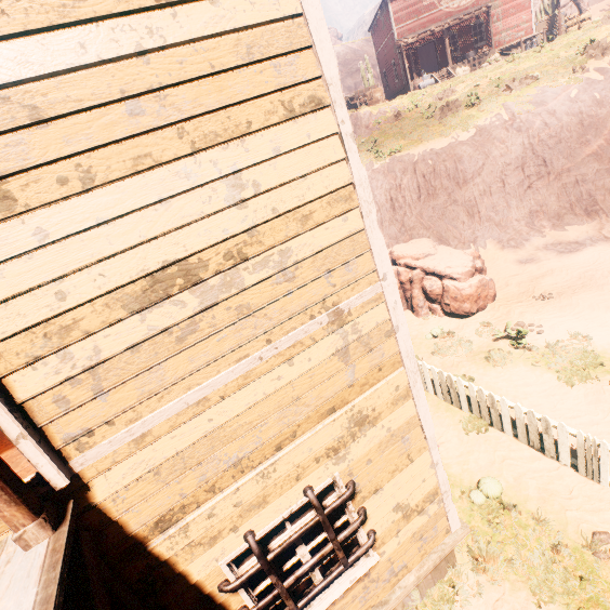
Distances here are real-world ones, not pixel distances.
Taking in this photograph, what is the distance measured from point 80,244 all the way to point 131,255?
0.31 m

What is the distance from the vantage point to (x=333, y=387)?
348cm

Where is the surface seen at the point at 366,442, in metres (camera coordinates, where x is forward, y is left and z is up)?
(3.85, -0.67, -1.52)

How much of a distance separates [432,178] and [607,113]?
22.5 feet

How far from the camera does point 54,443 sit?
7.97 feet

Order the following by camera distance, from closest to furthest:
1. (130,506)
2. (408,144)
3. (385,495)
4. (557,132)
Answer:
(130,506), (385,495), (557,132), (408,144)

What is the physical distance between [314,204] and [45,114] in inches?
74.7

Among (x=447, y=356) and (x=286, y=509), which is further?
(x=447, y=356)

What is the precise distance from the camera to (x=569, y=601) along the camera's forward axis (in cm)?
472

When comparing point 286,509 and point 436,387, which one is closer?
point 286,509

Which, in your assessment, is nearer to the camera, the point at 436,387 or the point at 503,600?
the point at 503,600

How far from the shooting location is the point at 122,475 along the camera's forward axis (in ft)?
8.86

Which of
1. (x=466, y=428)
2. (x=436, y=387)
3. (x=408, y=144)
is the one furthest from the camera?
(x=408, y=144)

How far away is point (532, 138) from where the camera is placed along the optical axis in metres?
14.8

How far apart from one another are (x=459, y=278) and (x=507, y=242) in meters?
5.18

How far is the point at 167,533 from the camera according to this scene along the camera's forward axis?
9.79 feet

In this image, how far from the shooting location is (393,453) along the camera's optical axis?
4.10 meters

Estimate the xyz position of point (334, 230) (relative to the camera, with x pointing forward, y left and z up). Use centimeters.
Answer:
(311, -26, 67)

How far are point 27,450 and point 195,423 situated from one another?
1.11 meters

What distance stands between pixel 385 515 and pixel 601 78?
64.5 feet

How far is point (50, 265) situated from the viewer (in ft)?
7.23

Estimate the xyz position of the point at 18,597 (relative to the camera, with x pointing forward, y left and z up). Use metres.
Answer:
(1.89, 1.58, -1.61)

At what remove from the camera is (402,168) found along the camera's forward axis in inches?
671
